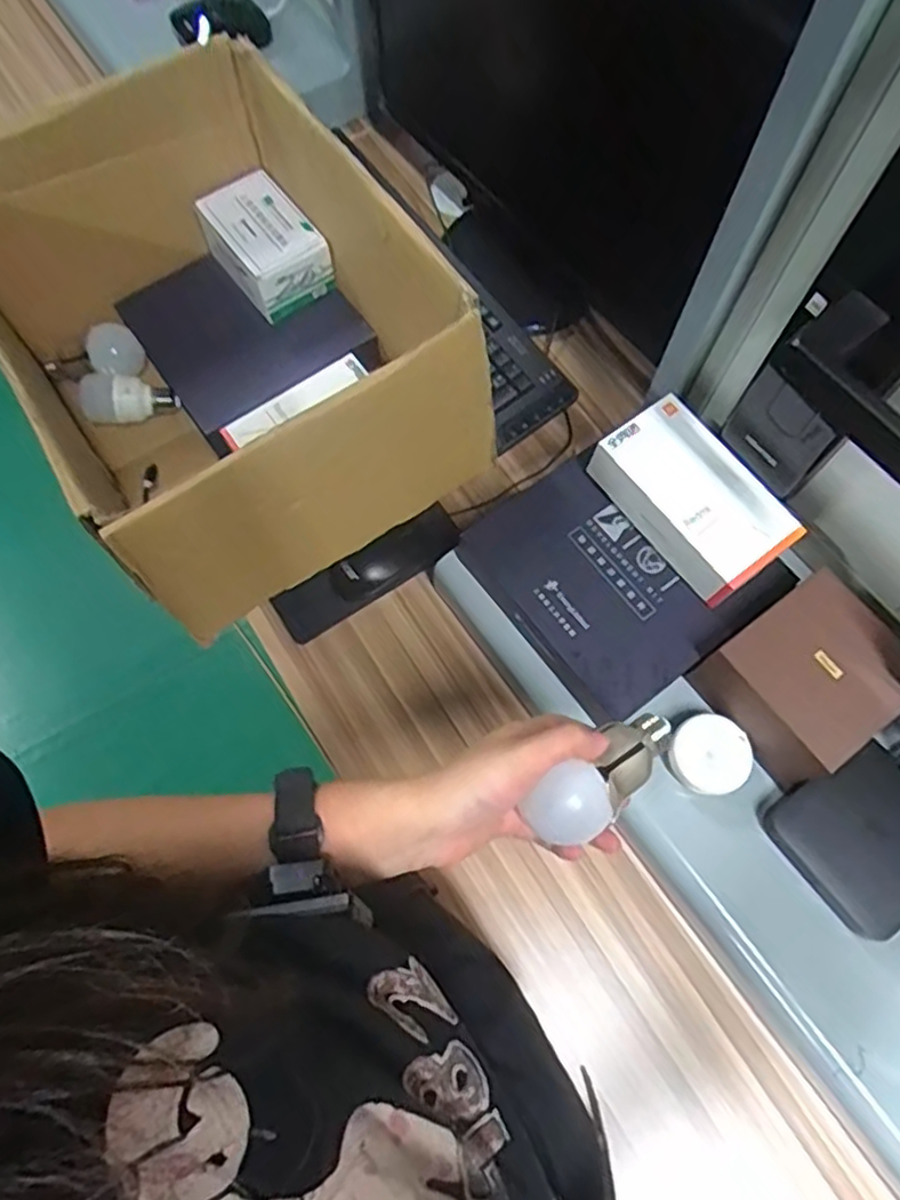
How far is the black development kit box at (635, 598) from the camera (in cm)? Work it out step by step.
Endpoints: (539, 479), (695, 667)
Actual size ≈ 20.4 cm
Size in pixels = √((695 - 539)² + (667 - 479)²) = 244 px
Focal length ≈ 720 px
Depth = focal length × actual size / size in pixels = 720 × 20.4 / 244 = 60.2 cm
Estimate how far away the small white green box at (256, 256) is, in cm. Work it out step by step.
Endpoints: (219, 188), (313, 300)
Actual size ≈ 14.7 cm
Size in pixels = √((313 - 219)² + (300 - 188)²) = 146 px
Depth = focal length × actual size / size in pixels = 720 × 14.7 / 146 = 72.5 cm
